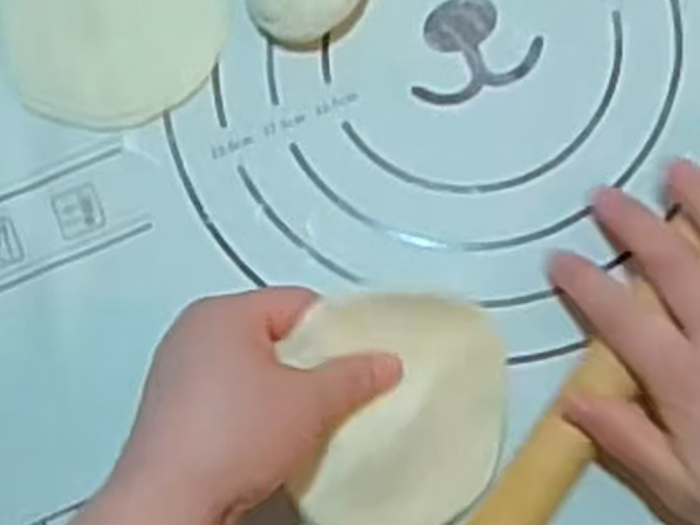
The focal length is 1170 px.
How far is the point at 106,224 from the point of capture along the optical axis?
1.730ft

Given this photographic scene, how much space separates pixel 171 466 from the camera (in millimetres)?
372

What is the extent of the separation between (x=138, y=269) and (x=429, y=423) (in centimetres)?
15.1

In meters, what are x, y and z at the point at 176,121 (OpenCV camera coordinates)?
(-0.079, -0.063, 0.529)

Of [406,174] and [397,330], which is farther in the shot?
[406,174]

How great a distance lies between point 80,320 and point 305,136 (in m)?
0.130

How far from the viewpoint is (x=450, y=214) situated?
518 millimetres

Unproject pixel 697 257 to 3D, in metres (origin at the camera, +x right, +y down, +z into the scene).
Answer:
(0.136, -0.001, 0.475)

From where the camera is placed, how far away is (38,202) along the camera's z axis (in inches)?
20.87

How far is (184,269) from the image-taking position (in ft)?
1.711

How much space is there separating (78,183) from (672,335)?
0.870 feet

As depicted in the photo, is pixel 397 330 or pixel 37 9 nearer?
pixel 397 330

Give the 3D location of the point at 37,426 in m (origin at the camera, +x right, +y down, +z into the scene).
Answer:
(-0.141, 0.074, 0.516)

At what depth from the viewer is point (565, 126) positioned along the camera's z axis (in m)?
0.521

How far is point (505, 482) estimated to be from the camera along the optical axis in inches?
18.93

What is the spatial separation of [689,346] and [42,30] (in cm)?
31.3

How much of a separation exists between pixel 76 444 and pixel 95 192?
0.375ft

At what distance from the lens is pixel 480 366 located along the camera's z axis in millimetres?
480

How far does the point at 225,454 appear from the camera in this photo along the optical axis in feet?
1.254

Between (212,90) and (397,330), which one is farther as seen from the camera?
(212,90)

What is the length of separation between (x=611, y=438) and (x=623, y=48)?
0.569ft
